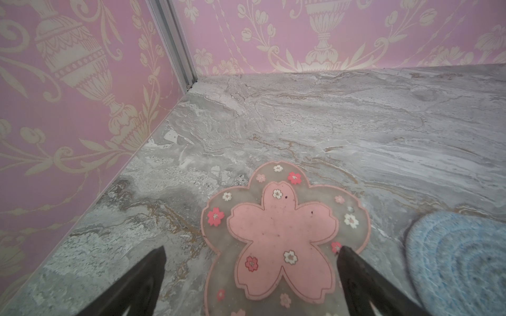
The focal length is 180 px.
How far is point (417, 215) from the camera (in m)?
0.155
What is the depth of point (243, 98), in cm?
32.8
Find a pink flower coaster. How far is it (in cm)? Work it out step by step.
Location: (278, 225)
Edges: (205, 238), (368, 238)
Size in pixels = 368 - 205 = 163 px
Physical size: about 14.2 cm
Distance from the camera = focal length * physical size / size in pixels = 180 * 14.2 / 163 = 15.7 cm
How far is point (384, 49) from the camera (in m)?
0.346
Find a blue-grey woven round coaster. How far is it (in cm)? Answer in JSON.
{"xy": [456, 245], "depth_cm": 13.3}
